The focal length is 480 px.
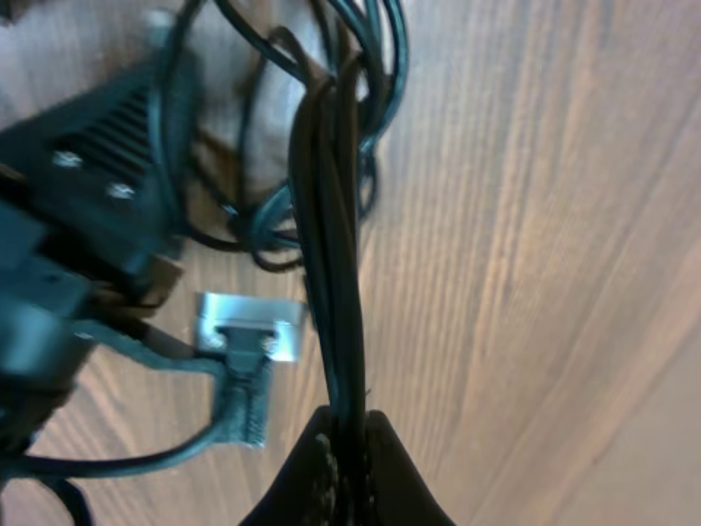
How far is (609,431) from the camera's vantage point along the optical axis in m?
0.58

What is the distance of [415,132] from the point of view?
25.7 centimetres

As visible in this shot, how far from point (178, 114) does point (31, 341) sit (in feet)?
0.32

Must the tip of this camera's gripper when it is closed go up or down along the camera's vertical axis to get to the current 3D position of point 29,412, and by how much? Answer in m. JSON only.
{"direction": "down", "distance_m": 0.018}

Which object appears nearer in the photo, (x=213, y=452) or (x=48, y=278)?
(x=48, y=278)

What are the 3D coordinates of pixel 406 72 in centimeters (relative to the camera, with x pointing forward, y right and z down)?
(23.3, 2.8, -9.4)

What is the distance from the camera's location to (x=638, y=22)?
255 mm

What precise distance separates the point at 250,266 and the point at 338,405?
0.674 ft

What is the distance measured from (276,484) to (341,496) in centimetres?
1.7

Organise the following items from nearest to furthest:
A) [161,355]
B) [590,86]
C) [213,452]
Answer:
1. [161,355]
2. [590,86]
3. [213,452]

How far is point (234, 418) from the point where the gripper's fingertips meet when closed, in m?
0.09

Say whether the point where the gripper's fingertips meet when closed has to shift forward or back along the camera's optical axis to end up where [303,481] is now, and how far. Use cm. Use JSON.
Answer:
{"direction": "back", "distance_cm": 3.1}

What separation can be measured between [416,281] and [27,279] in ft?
0.77

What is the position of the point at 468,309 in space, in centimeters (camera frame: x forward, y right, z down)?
(36.0, 8.9, 3.5)

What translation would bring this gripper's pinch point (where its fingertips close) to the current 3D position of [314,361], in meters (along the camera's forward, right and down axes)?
(0.251, -0.026, 0.038)

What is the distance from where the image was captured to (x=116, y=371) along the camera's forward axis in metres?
0.30

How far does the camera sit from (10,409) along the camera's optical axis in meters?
0.16

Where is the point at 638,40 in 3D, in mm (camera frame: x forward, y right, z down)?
(262, 162, -125)

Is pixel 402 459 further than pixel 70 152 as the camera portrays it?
No

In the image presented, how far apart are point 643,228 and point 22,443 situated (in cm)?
40.5

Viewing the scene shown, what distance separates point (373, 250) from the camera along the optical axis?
300 millimetres

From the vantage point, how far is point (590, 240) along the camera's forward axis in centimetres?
35.3

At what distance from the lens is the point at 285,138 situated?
0.24 m

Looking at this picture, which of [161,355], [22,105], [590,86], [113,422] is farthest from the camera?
[113,422]

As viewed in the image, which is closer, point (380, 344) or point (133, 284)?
point (133, 284)

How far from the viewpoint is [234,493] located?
1.393 feet

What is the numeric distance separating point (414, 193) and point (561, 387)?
31.3cm
